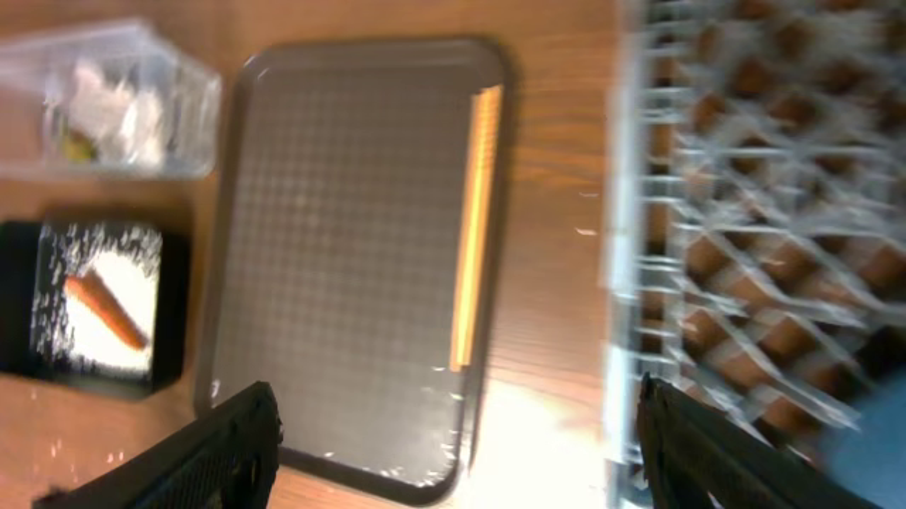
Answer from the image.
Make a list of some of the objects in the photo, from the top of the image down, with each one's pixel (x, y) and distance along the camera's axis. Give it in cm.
- clear plastic container: [111, 99]; 49.1 cm
- wooden chopsticks: [484, 123]; 40.1 cm
- metal wire rack: [758, 241]; 32.0 cm
- black tray: [36, 258]; 57.5 cm
- black tray: [331, 284]; 44.1 cm
- orange carrot: [91, 290]; 51.7 cm

